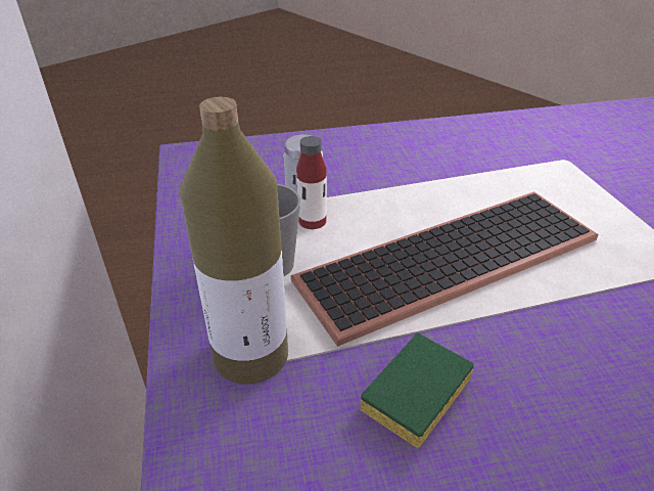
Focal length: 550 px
Does the bottle @ (312, 183) fall at a range of less than 30 cm from the camera?
no
Roughly how much farther back than the sponge @ (416, 389) is the keyboard @ (436, 265)? Reply in plain English.
Compared with the sponge @ (416, 389), the keyboard @ (436, 265) is farther from the lens by 16.4 cm.
camera distance: point (183, 304) less than point (149, 196)?
yes
Guess how far point (34, 344) is from the lens. Reply in plain English.
Measured from the camera, point (34, 344) is 75.7 cm away.
Less than 30 cm between the lens and point (215, 310)?
no
Point (215, 310) is how far from the bottle @ (312, 183)? Reply in plain English.
The bottle @ (312, 183) and point (215, 310) are 29.4 cm apart.
Point (345, 276) is how far from the camera? Reply in plain English.
The distance from the camera to point (345, 276) is 73.0 cm.
